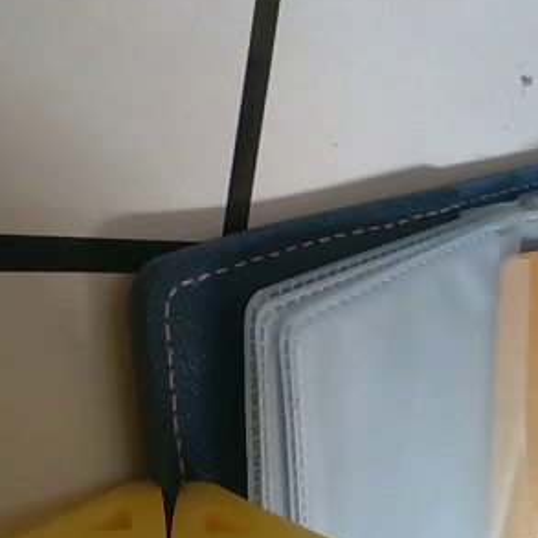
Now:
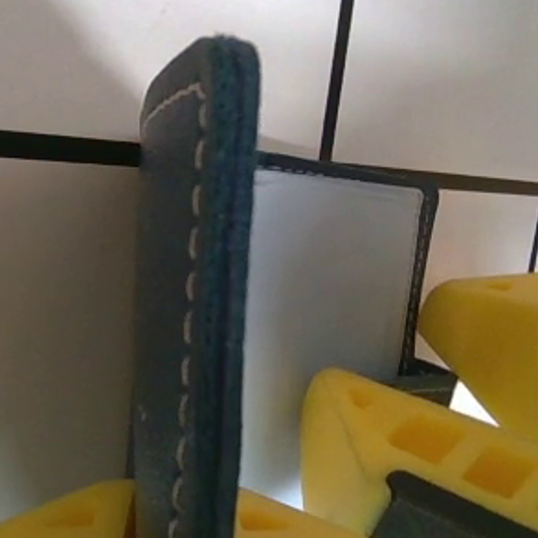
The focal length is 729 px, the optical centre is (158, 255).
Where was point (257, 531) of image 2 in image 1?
on the gripper
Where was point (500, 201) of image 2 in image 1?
out of view
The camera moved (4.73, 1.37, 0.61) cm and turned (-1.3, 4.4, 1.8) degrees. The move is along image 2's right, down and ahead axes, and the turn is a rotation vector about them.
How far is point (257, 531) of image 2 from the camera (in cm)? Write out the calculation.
Match in image 1: it moves with the camera, so can't triangulate
Depth by eye: about 7.7 cm
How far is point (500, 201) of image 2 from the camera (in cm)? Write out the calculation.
Match in image 1: out of view, so can't triangulate
Depth by eye: about 19.6 cm
